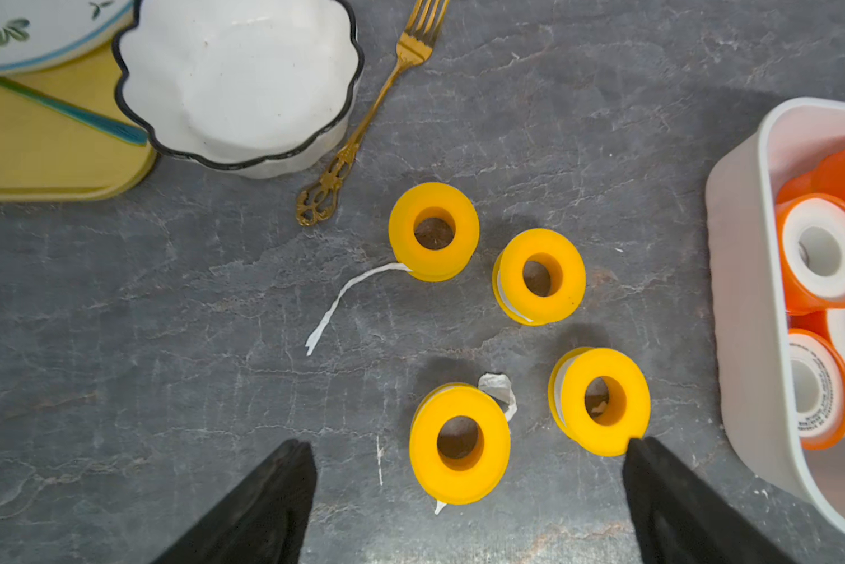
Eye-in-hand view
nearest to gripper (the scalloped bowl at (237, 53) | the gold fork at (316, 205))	The gold fork
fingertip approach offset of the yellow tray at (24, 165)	0.17 m
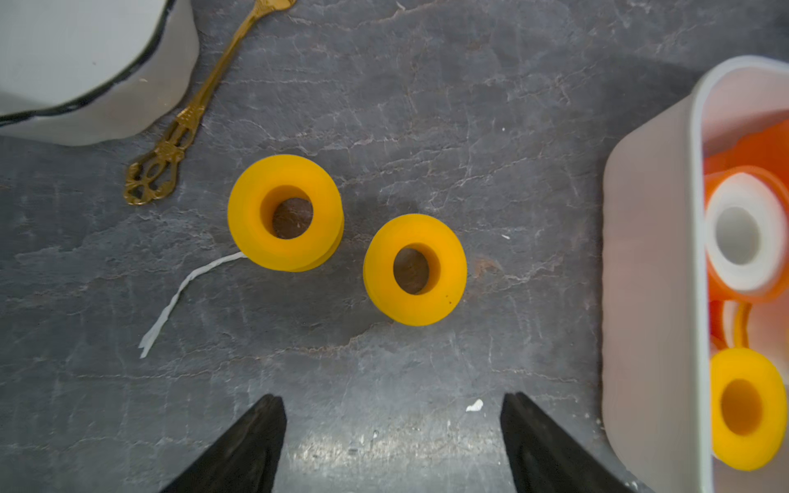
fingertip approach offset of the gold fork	0.10 m
